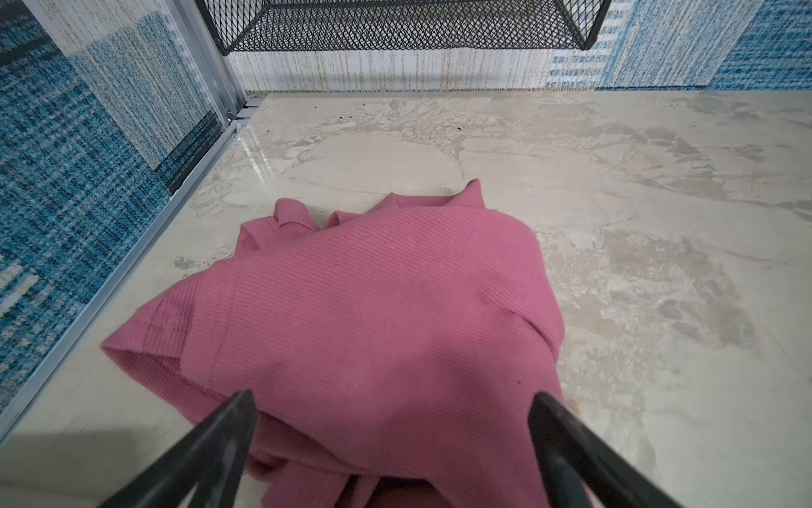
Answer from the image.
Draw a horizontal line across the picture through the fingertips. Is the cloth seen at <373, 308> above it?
yes
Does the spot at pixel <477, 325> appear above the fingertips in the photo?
yes
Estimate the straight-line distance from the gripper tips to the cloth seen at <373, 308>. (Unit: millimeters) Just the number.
38
